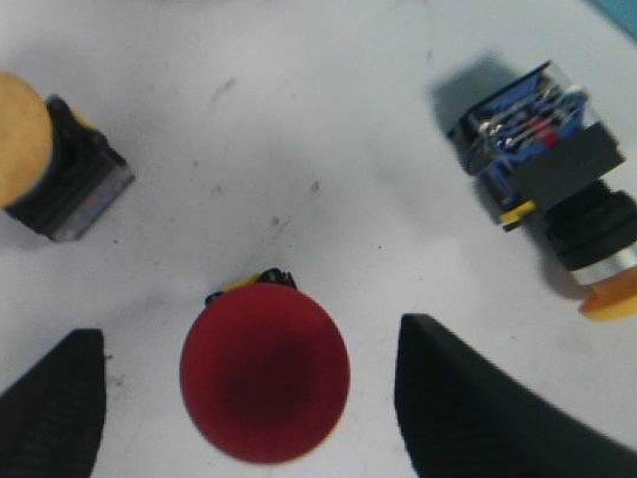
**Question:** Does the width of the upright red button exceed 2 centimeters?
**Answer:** Yes.

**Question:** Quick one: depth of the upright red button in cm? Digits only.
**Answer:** 12.8

